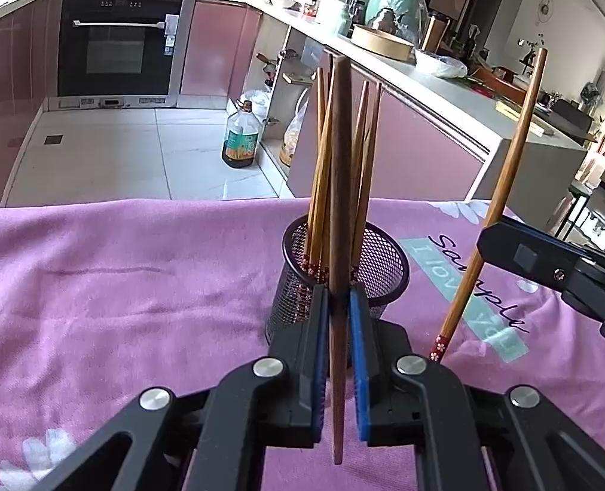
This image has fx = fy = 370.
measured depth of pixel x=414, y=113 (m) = 0.87
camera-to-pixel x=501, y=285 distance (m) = 0.41
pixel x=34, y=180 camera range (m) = 1.33
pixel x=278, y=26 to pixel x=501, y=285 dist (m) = 1.73
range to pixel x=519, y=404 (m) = 0.06
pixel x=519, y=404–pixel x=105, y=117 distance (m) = 2.33
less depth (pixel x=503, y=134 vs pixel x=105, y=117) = pixel x=503, y=134
